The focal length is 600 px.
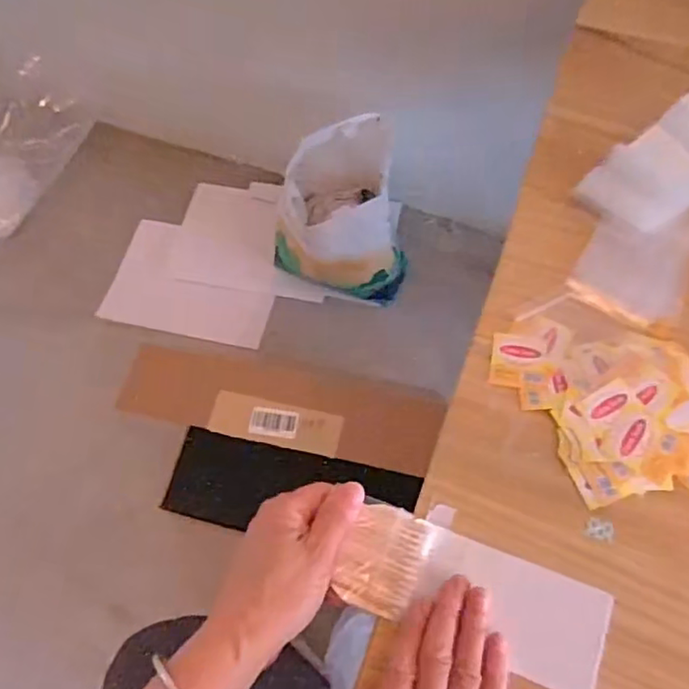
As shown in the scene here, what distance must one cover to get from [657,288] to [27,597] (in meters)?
1.02

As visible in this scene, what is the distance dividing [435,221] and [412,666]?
0.97m

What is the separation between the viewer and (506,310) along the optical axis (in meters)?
0.47

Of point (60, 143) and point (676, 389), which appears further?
point (60, 143)

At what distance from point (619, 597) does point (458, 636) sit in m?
0.12

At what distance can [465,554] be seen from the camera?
0.40 metres

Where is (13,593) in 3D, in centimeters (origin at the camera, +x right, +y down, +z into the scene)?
(-53.3, 40.2, 97.5)

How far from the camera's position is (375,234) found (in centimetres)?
97.1

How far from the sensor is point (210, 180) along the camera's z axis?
1286 millimetres

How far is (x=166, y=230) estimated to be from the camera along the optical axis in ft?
4.25

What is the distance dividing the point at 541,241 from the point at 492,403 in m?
0.15

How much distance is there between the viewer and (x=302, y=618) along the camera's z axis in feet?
1.15

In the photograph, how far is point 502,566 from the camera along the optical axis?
0.40 metres

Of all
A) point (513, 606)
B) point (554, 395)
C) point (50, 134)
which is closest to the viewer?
point (513, 606)

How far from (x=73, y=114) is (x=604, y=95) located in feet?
4.03

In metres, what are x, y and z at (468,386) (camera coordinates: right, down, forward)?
(0.092, 0.032, 0.450)

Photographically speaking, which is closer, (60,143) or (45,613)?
(45,613)

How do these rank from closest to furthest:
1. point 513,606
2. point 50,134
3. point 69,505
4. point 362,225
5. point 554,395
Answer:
point 513,606 < point 554,395 < point 362,225 < point 69,505 < point 50,134

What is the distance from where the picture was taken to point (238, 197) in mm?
1268

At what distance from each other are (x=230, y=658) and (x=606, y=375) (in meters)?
0.31

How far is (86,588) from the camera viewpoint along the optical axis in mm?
1031

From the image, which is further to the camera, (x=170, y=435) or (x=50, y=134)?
(x=50, y=134)

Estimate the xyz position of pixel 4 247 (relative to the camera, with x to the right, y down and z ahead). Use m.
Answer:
(-0.849, -0.241, 1.509)
